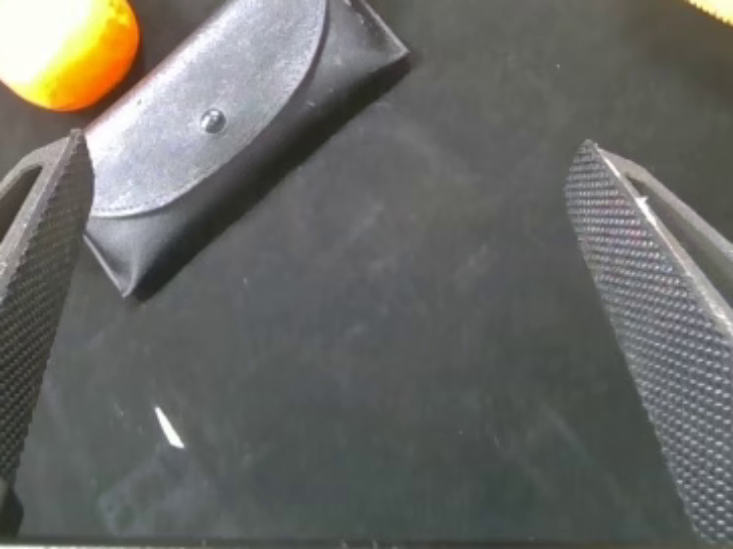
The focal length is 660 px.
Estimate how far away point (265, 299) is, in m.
0.265
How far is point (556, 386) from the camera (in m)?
0.211
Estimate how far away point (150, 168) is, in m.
0.276
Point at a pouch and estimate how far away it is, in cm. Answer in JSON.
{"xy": [235, 126], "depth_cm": 27.0}
